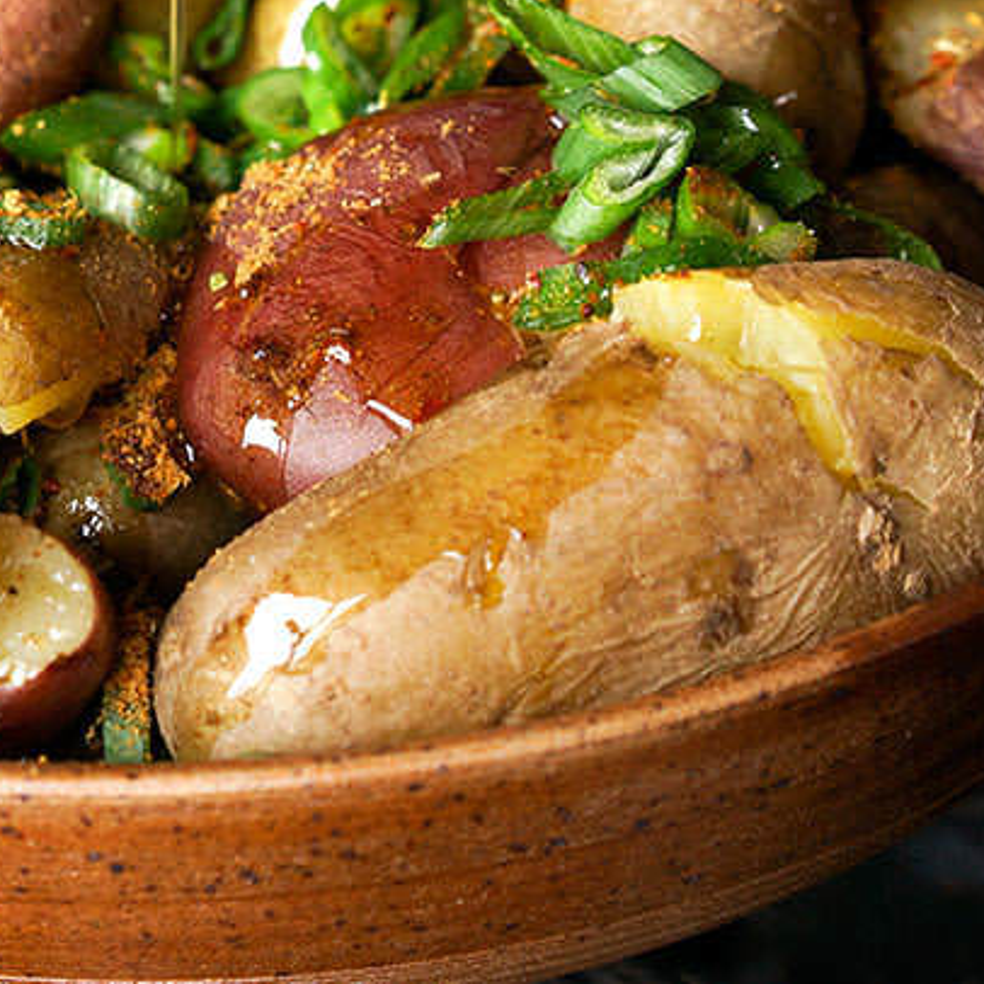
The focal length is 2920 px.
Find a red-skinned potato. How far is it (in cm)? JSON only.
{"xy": [352, 294], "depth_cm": 30.2}
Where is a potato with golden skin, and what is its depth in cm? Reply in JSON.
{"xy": [636, 517], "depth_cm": 27.5}
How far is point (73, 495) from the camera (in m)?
0.310
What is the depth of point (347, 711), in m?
0.272
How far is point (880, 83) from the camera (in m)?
0.345
